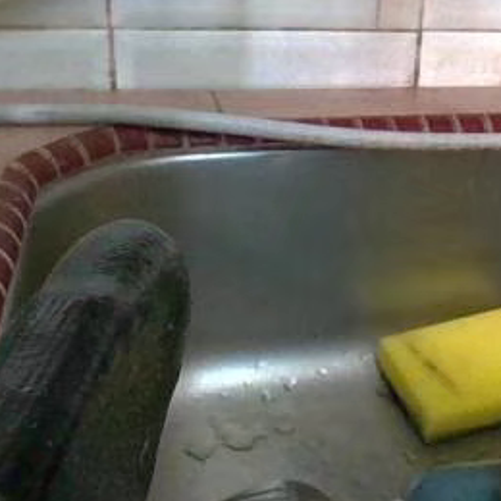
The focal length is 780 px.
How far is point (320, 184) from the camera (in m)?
0.41
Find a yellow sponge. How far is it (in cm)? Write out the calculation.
Location: (465, 374)
Endpoints: (458, 321), (487, 425)
Span in pixels = √((487 - 458)² + (425 - 321)²) = 108 px
Physical span ≈ 6.3 cm
Depth = focal length · physical span / span in pixels = 780 · 6.3 / 108 = 45.5 cm
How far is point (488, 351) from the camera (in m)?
0.44
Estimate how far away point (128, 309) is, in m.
0.08
